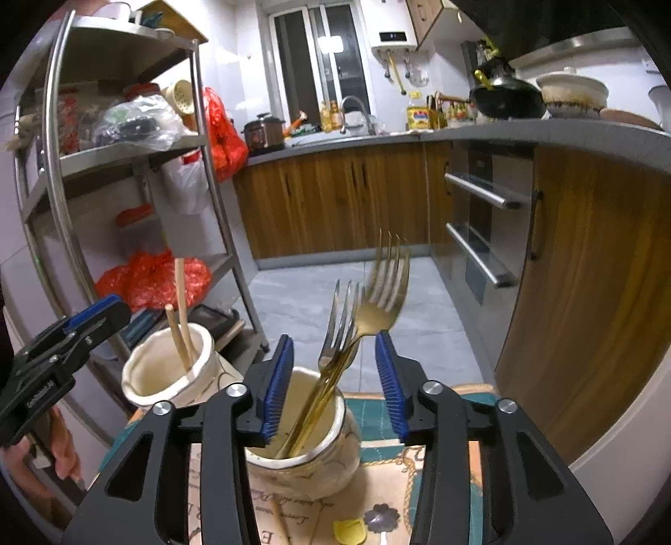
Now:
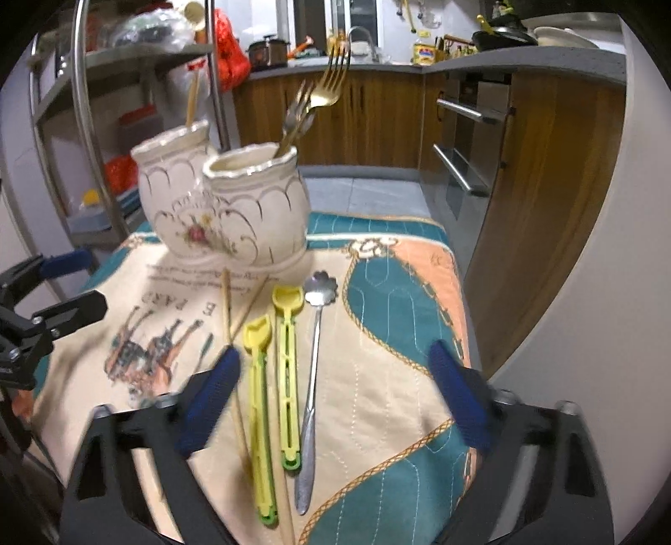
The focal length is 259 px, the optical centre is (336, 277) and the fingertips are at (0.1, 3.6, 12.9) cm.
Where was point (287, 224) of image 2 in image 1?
[342, 479]
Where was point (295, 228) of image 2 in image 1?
[348, 474]
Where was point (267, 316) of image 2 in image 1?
out of view
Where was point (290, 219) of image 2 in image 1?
[345, 475]
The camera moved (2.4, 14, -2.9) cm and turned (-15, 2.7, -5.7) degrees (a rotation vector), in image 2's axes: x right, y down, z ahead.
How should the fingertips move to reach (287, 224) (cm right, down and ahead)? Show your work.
Same point in image 1: (342, 479)
Lens distortion: too large to triangulate
Depth by eye ≈ 19.8 cm
Right of the camera ≈ -3.9 cm
Down from the camera ≈ -4.2 cm
From the fingertips = (right, down, depth) − fingertips = (-3.9, -4.2, 19.8) − (0.1, 3.6, 12.9) = (-4.0, -7.8, 6.9) cm
Would closing now pinch that exact spot? no
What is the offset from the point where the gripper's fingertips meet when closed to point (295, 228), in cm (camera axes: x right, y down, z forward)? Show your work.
Same point in image 1: (348, 474)
Lens distortion: too large to triangulate
Depth by eye ≈ 20.7 cm
Right of the camera = (x − centre x) × depth / focal length = (295 − 336) × 20.7 / 259 = -3.3 cm
Down from the camera = (y − centre y) × depth / focal length = (228 − 277) × 20.7 / 259 = -3.9 cm
From the fingertips = (right, down, depth) − fingertips = (-3.3, -3.9, 20.7) − (0.1, 3.6, 12.9) = (-3.4, -7.5, 7.8) cm
Would closing now pinch that exact spot? no
